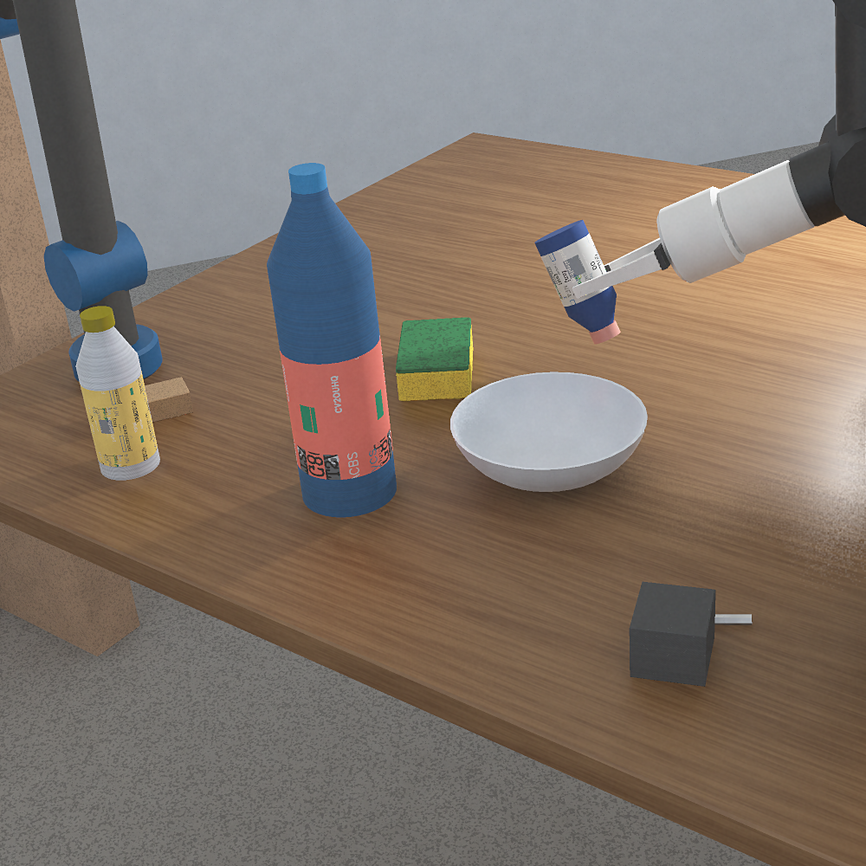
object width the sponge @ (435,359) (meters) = 0.08
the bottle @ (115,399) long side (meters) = 0.17
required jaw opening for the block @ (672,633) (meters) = 0.06
